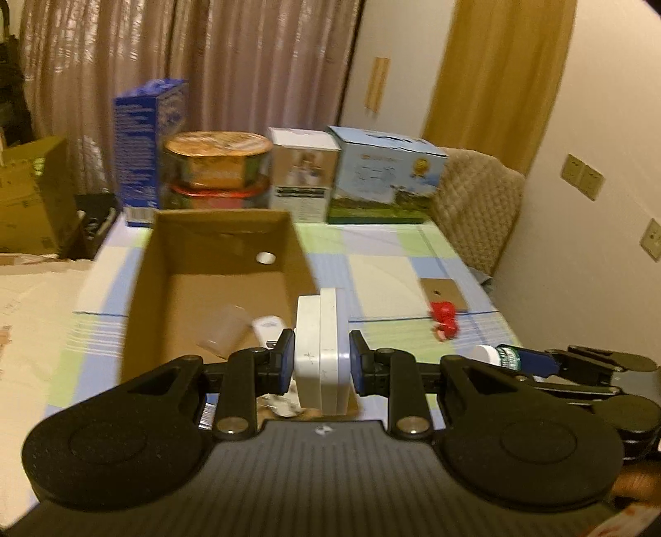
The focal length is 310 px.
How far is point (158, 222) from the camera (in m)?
0.420
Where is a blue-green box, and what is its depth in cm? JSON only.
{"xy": [386, 178], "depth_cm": 66.9}
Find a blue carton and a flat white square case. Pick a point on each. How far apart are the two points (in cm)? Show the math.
Blue carton: at (145, 153), depth ~ 47.8 cm
Flat white square case: at (320, 351), depth ~ 12.4 cm
Difference in the image plane ~ 40.6 cm
Depth difference = 47.8 - 12.4 = 35.4 cm
Distance = sqrt(difference in the image plane**2 + depth difference**2) = sqrt(40.6**2 + 35.4**2) = 53.9 cm
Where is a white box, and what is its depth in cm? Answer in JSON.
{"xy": [304, 174], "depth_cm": 61.7}
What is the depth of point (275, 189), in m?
0.623
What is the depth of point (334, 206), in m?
0.682
